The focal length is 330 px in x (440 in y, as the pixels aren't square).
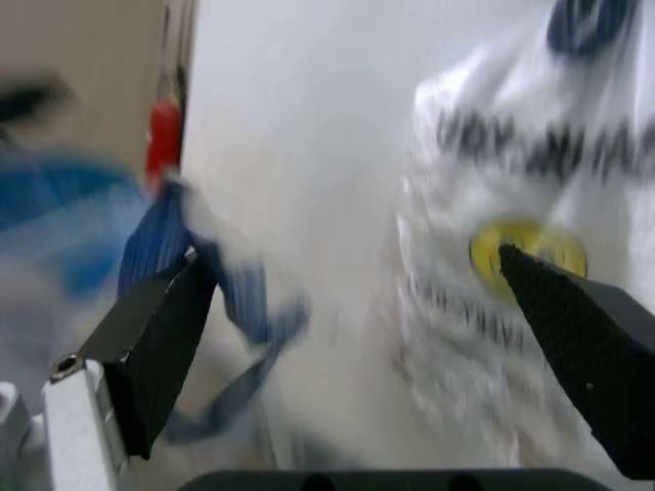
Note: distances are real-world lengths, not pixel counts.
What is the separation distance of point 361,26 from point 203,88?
0.438m

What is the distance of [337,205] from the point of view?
523mm

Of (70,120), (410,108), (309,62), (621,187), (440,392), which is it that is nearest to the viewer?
(621,187)

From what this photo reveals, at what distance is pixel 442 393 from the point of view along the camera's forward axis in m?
0.351

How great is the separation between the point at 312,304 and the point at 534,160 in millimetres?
351

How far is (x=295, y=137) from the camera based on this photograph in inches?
22.92

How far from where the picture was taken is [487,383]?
1.057 ft

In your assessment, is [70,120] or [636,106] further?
[70,120]

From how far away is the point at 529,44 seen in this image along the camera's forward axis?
1.096 ft

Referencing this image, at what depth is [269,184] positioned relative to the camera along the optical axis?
2.049 ft

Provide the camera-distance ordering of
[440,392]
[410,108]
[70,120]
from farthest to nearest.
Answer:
1. [70,120]
2. [410,108]
3. [440,392]

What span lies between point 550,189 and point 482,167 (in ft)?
0.218

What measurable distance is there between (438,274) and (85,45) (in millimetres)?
2084

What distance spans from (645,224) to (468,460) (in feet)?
0.685

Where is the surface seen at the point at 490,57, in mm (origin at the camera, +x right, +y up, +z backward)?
(182, 158, -360)

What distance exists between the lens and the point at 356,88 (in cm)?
49.9

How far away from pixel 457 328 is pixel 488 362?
39 millimetres

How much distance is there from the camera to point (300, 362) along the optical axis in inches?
22.56

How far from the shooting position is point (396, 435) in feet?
1.498

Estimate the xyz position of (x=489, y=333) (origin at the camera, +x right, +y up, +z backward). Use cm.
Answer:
(16.5, -6.2, -33.1)

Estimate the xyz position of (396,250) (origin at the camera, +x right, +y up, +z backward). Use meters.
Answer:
(0.091, 0.001, -0.418)

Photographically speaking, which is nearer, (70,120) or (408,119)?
(408,119)

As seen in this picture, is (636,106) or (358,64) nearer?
(636,106)
